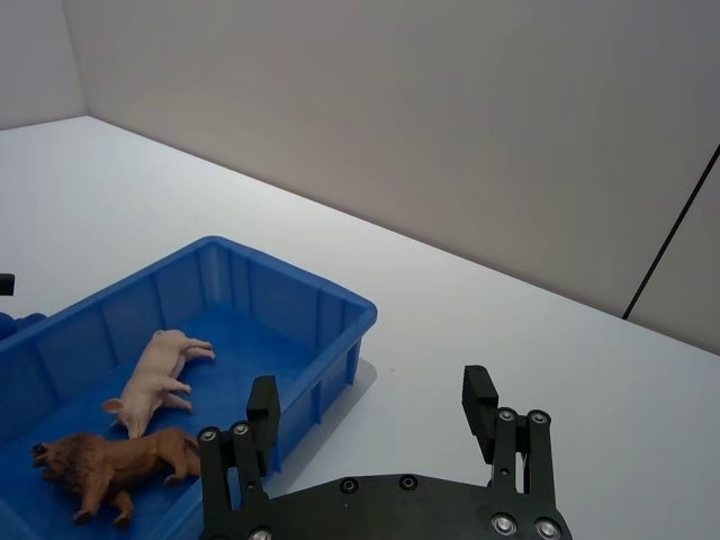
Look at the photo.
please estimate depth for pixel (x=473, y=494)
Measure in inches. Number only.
4.2

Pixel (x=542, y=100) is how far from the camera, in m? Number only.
0.439

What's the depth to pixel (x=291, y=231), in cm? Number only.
56.9

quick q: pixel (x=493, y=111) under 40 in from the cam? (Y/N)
Y

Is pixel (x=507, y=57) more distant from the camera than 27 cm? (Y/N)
Y

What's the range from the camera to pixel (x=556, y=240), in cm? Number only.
49.3

